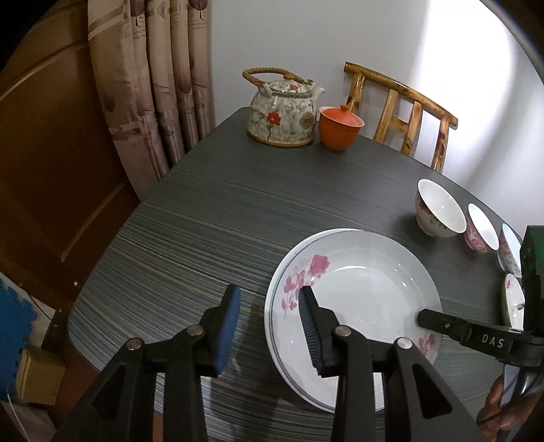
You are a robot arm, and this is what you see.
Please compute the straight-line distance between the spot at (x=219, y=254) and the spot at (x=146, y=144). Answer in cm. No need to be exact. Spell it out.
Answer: fifty-six centimetres
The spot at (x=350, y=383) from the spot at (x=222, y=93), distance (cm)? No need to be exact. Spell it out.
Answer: eighty-eight centimetres
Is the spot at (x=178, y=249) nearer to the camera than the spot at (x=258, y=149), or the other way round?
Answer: the spot at (x=178, y=249)
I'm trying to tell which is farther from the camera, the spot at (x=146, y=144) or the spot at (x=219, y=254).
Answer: the spot at (x=146, y=144)
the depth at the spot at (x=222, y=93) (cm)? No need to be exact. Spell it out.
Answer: sixty-seven centimetres
